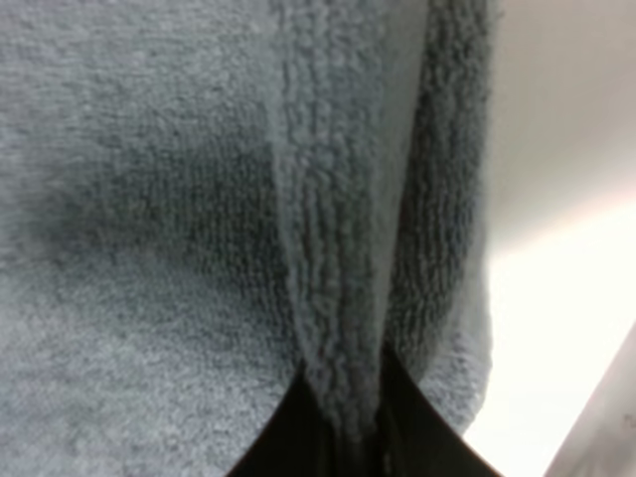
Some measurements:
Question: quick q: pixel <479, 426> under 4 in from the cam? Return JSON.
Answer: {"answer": false}

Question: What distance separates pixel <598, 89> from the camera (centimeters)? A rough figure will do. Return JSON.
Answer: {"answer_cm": 15}

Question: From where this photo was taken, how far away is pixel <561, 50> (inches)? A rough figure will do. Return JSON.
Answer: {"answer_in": 6}

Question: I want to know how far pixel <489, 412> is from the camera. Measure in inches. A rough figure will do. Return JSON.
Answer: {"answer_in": 7}

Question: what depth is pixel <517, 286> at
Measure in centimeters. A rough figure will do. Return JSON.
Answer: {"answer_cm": 16}

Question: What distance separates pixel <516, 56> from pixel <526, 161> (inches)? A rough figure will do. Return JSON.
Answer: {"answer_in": 1}

